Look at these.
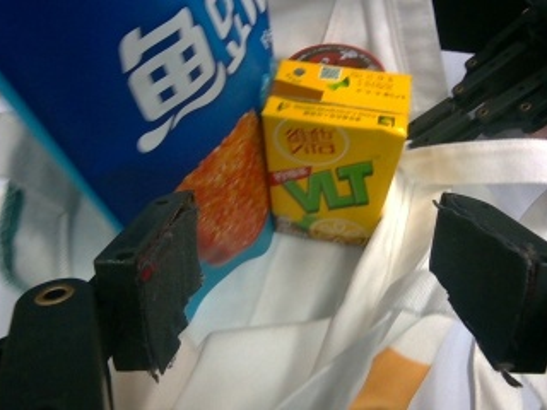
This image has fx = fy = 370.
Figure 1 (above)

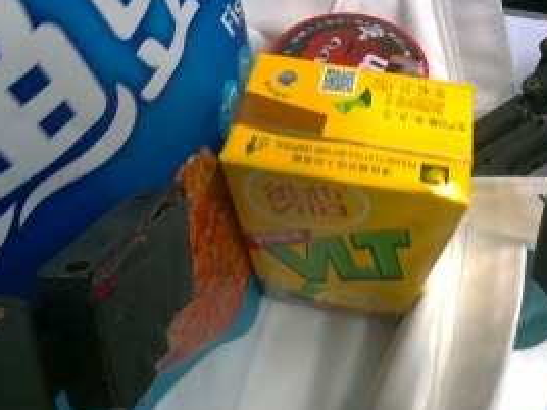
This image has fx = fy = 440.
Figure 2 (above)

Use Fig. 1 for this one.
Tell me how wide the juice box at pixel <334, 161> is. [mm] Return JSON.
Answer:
{"answer_mm": 62}
